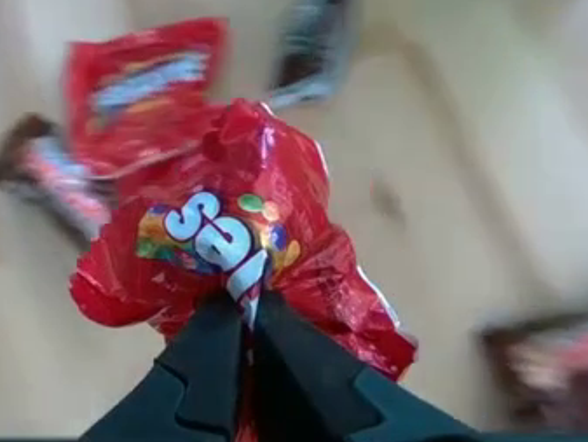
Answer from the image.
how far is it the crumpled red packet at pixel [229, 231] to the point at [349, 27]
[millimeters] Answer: 203 mm
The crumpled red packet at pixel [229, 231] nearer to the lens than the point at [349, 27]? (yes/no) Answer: yes
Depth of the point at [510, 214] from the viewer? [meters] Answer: 0.267 m
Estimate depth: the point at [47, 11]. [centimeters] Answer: 27.0 cm
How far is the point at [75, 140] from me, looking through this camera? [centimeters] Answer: 24.4 cm
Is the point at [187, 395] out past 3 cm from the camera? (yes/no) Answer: yes
